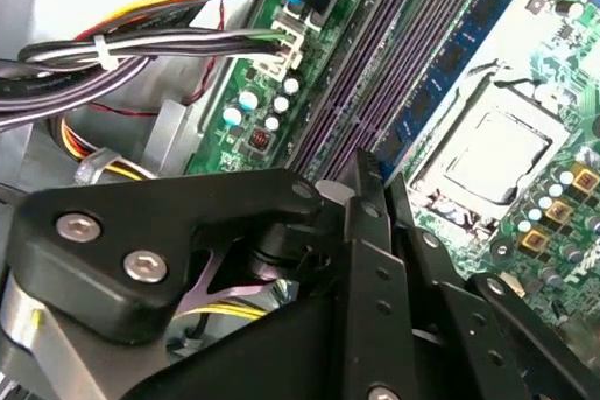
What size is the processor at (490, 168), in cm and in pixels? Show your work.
True size: about 3.7 cm
Edges: (473, 194), (521, 124)
Size in the image = sqrt((521 - 473)^2 + (194 - 124)^2) = 85 px
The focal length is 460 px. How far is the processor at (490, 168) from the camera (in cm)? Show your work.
Distance from the camera = focal length * true size / size in the image = 460 * 3.7 / 85 = 20.0 cm
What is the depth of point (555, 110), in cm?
19.9
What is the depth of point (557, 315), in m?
0.252
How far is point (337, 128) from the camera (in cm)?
19.7
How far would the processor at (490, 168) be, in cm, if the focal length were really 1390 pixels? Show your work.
Distance from the camera = focal length * true size / size in the image = 1390 * 3.7 / 85 = 60.5 cm
